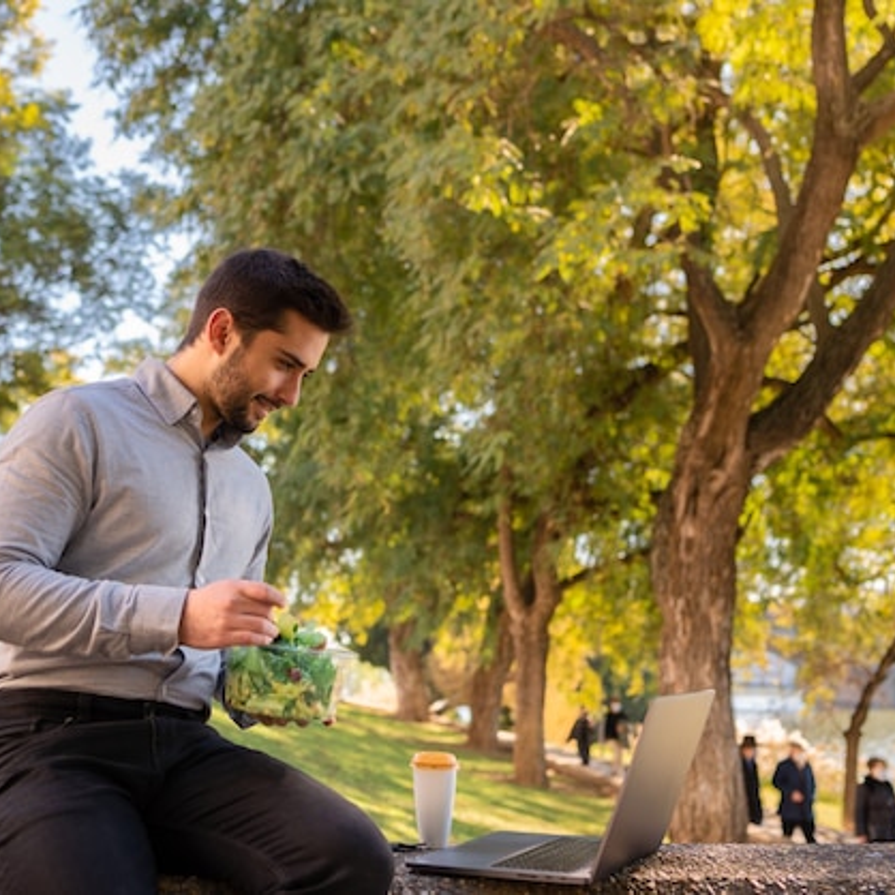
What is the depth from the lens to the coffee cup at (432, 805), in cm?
368.8
